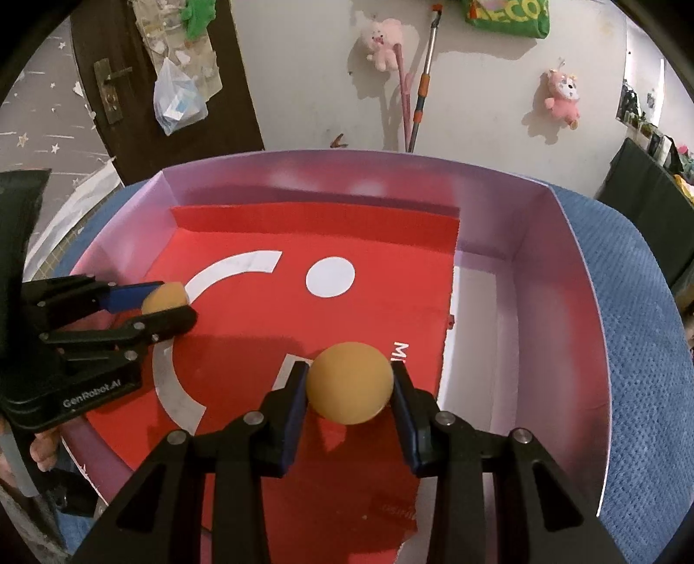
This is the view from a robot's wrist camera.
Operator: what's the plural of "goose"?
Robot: The plural of "goose" is "geese".
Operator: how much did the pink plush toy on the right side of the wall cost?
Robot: Can't tell its price from a photo.
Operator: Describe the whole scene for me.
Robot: Two black grippers are each holding a small round orange-tan object over a pinkish-purple open box lined with red material that has white markings. The box sits on a blue textured surface. Behind it are a pale wall with pink plush toys hanging on it, a dark door with bags hanging from it, and a dark-covered table on the right.
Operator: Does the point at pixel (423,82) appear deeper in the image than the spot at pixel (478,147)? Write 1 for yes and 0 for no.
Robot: 0
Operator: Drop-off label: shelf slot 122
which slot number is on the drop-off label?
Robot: Slot 122
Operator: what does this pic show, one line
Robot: Black grippers holding round orange-tan objects over a pinkish-purple box with a red lining, in a room with a pale wall and a dark door.
